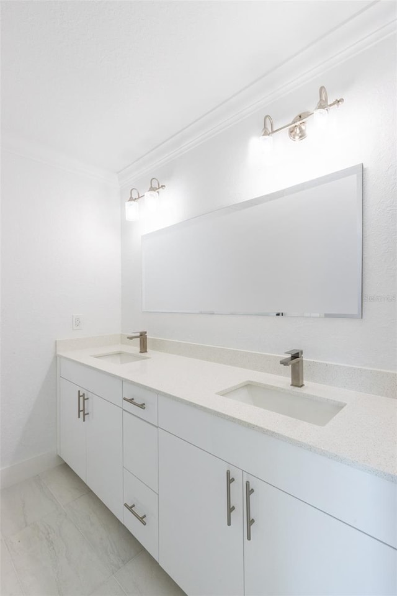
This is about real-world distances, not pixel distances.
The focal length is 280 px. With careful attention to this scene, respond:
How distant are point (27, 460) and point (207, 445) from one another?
170 cm

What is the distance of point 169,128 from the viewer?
1.84 metres

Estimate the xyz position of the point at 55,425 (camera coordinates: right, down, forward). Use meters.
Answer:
(-1.09, 0.97, 2.12)

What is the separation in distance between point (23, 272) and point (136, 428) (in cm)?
141

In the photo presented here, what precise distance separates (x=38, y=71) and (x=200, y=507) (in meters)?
2.09

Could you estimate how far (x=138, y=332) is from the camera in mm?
2104

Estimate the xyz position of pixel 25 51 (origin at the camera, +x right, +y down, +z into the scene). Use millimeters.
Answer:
(-794, -1133, 1276)

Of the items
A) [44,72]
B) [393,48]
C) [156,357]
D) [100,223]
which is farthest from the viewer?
[100,223]

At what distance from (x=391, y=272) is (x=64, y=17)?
65.7 inches

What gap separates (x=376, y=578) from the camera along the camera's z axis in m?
0.65

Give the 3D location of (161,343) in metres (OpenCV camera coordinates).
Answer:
(-0.27, 0.34, 2.07)

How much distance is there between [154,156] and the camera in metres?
2.11

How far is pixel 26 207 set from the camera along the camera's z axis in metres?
2.01

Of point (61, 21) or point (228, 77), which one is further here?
point (228, 77)

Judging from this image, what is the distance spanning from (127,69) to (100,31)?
0.20m

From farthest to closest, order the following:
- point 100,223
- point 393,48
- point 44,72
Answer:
point 100,223, point 44,72, point 393,48

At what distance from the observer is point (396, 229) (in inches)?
42.3

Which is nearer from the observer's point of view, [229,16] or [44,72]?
[229,16]

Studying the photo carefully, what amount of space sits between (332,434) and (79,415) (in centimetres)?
158

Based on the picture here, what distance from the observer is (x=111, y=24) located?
116 centimetres

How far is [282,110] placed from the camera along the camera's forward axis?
141cm

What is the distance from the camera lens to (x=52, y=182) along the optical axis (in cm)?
214

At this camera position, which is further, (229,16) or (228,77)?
(228,77)
